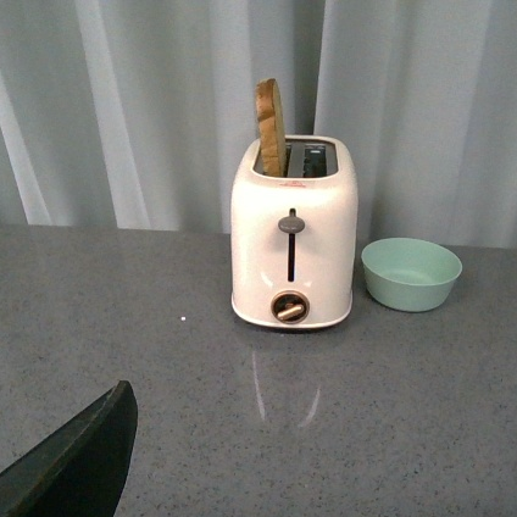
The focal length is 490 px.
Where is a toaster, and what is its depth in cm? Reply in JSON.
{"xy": [292, 220], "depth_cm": 44.5}
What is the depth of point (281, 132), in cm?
53.1
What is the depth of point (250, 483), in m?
0.371
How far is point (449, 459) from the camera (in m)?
0.393
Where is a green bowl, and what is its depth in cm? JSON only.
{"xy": [402, 267], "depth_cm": 65.4}
